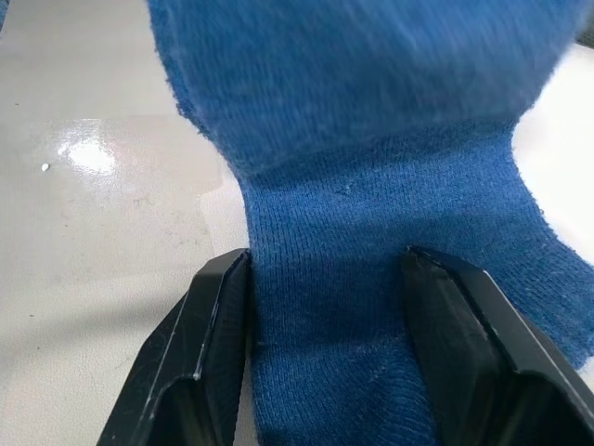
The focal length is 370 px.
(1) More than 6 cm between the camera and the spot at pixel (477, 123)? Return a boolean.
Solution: True
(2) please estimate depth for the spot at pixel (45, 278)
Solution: 9.5 cm
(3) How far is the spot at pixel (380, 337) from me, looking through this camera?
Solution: 9.1 cm
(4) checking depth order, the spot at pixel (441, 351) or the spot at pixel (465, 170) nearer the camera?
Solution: The spot at pixel (441, 351)
